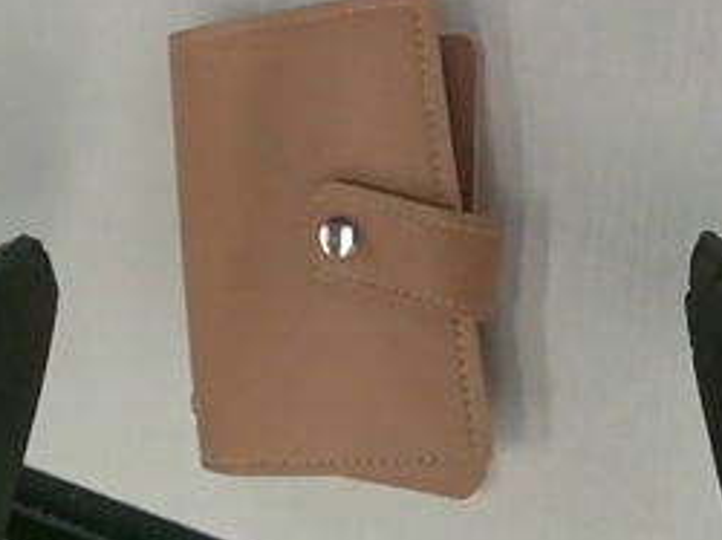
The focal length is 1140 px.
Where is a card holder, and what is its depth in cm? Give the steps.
Location: (336, 246)
Edge pixels: (325, 3), (357, 479)
Span in the image = √((357 - 325)² + (479 - 3)²) = 477 px
Actual span ≈ 10.5 cm
Depth = focal length × actual span / span in the image = 1140 × 10.5 / 477 = 25.1 cm
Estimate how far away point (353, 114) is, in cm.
24.8
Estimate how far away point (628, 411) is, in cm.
23.9
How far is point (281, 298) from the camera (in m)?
0.256
